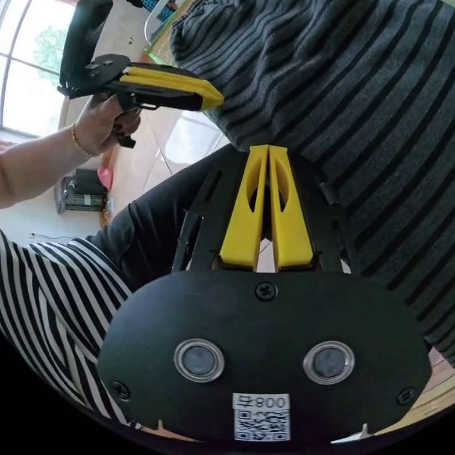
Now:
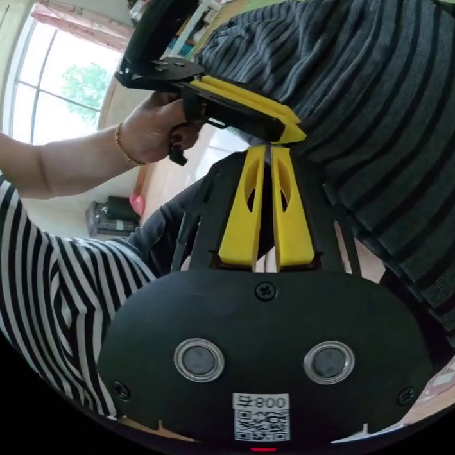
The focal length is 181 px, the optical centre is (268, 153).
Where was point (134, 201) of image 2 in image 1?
[102, 174]
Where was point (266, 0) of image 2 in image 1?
out of view
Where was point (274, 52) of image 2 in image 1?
[274, 31]
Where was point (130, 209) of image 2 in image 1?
[98, 182]
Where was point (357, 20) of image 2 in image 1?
[385, 16]
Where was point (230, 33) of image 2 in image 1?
[219, 1]
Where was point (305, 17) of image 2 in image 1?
out of view
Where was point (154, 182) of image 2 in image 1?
[122, 154]
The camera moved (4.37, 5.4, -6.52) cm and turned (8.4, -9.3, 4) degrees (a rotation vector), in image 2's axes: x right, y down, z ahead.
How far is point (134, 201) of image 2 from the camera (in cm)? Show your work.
Same point in image 1: (102, 174)
Lens distortion: too large to triangulate
Estimated depth ≈ 375.2 cm
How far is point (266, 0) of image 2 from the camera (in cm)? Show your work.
Same point in image 1: out of view, so can't triangulate
Estimated depth ≈ 69.4 cm
